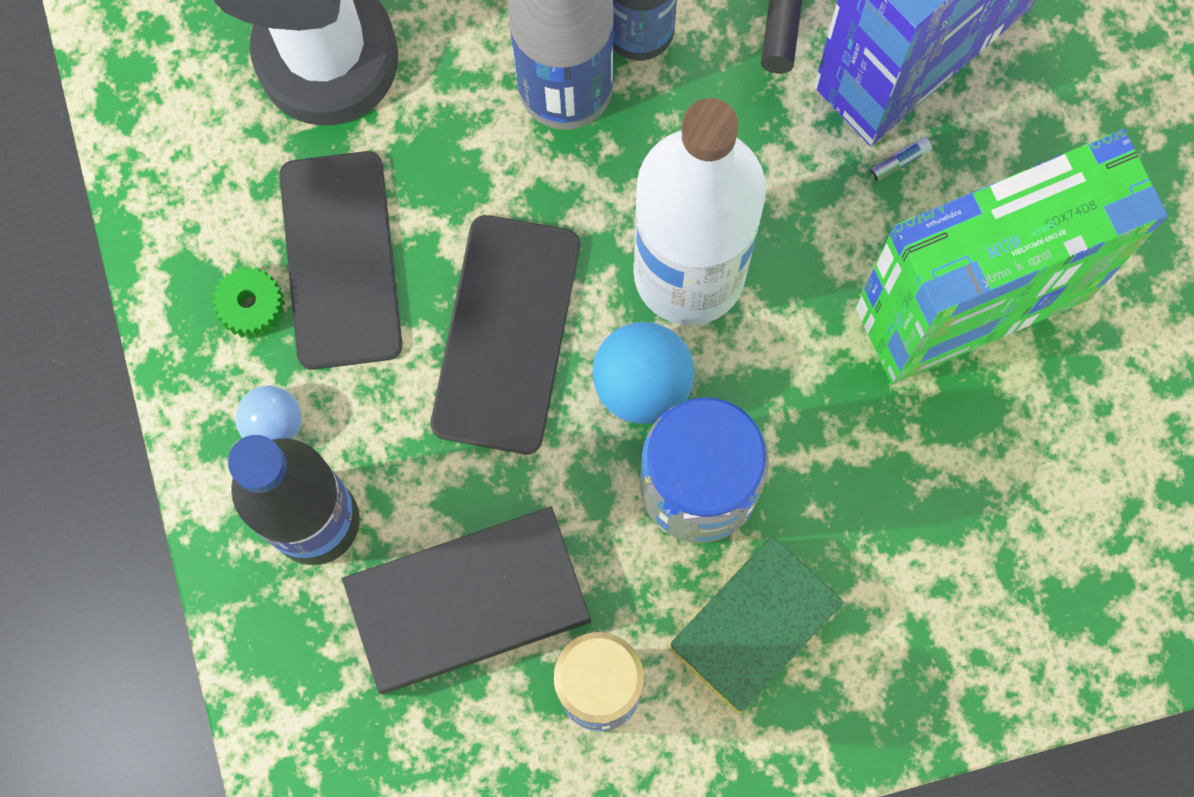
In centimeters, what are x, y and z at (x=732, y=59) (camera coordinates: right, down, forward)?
(9.4, -23.4, 142.7)

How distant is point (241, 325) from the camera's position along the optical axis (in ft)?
4.501

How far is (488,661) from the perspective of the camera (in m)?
1.346

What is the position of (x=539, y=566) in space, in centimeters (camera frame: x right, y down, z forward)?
(-3.7, 10.8, 133.2)

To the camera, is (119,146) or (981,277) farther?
(119,146)

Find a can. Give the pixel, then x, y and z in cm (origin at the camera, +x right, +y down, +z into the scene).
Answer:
[599,680], at (0.1, 16.5, 121.0)

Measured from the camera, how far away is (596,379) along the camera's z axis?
1337 millimetres

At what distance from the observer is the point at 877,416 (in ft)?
4.515

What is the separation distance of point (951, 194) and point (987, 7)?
5.71 inches

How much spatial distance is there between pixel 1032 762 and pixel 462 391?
42.23 inches

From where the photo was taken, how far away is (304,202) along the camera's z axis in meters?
1.400

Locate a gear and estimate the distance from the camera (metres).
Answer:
(244, 289), 1.377 metres

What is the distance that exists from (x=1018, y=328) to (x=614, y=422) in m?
0.277

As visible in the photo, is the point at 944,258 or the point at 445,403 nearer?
the point at 944,258

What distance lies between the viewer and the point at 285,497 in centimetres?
118.6

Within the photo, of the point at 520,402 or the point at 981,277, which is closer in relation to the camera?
the point at 981,277

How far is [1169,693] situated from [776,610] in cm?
26.3

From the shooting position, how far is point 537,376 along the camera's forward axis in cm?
137.5

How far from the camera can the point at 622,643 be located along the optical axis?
1216 mm
